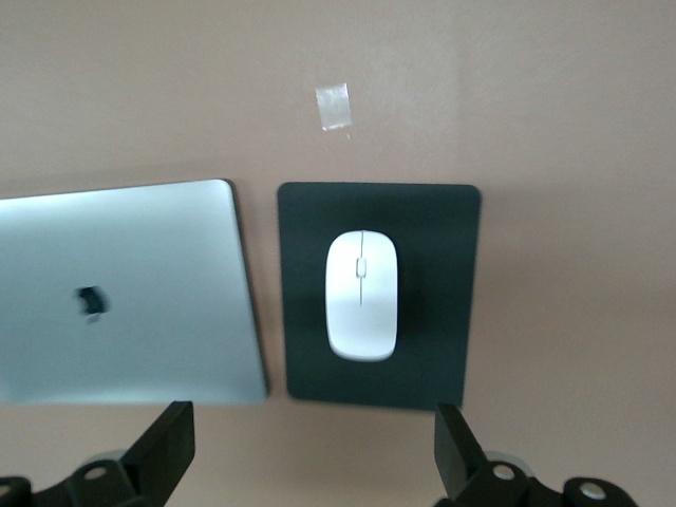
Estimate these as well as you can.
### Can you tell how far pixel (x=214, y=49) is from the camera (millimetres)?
I'd estimate 309 millimetres.

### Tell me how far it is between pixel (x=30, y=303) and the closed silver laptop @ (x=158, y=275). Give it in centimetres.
About 14.6 centimetres, straight-line.

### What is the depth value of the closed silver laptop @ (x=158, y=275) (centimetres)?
That's 36.2 centimetres.

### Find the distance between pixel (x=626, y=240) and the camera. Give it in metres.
Close to 0.306 metres.

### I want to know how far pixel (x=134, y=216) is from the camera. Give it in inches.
Roughly 13.8 inches from the viewpoint.

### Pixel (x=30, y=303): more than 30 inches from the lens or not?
No

